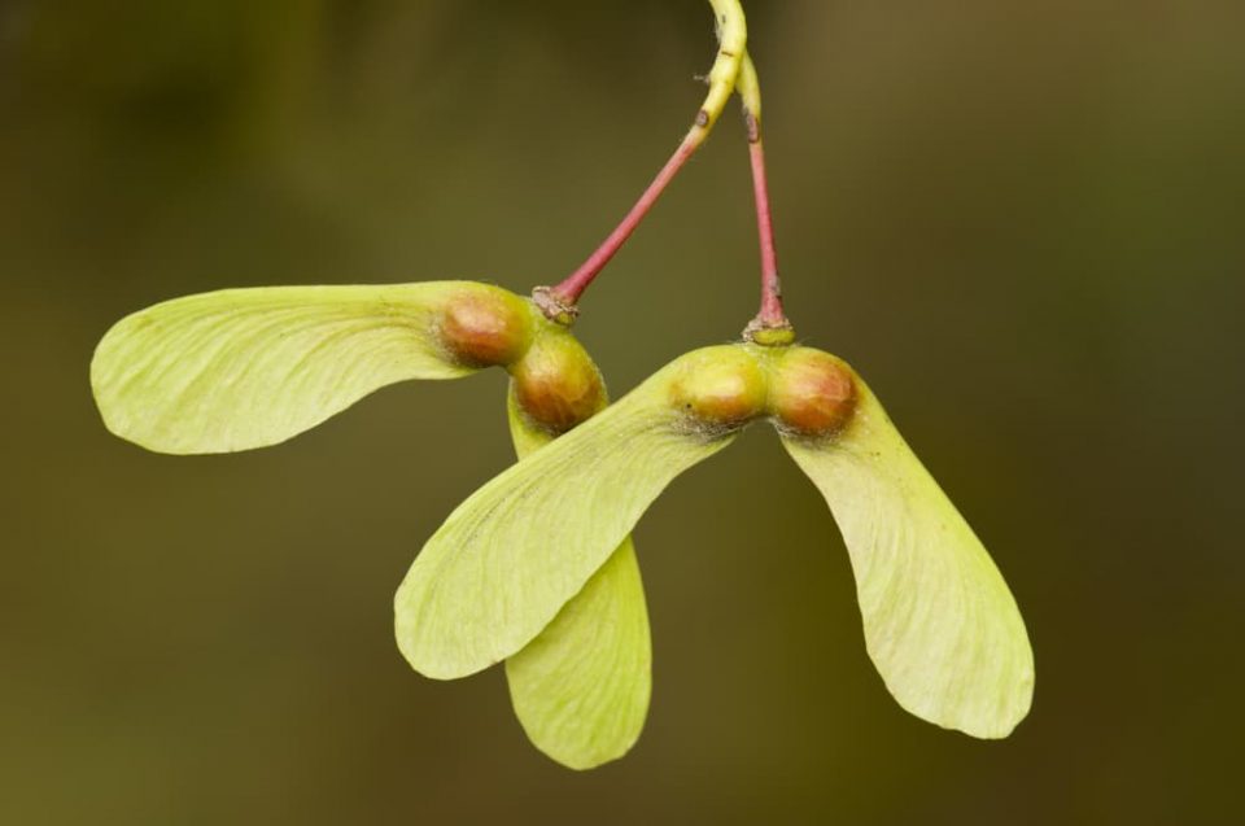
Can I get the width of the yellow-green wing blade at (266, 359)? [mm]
11 millimetres
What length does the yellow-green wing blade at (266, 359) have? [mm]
32 millimetres
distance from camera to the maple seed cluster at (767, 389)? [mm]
148 millimetres
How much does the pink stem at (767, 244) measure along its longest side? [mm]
14 millimetres
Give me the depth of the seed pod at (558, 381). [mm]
148 millimetres
